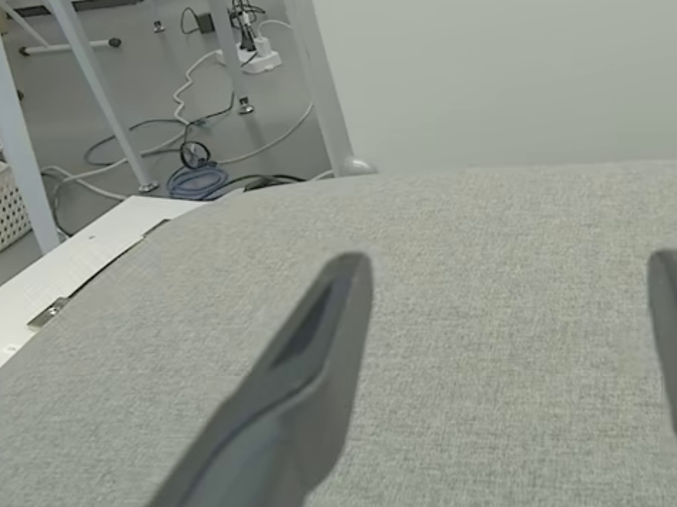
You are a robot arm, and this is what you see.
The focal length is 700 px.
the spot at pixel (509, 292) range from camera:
30 centimeters
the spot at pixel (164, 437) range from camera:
30 centimeters
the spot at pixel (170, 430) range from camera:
30 centimeters
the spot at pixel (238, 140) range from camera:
160 centimeters
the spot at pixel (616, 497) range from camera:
21 centimeters
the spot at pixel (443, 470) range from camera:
24 centimeters
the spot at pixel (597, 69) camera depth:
59 centimeters
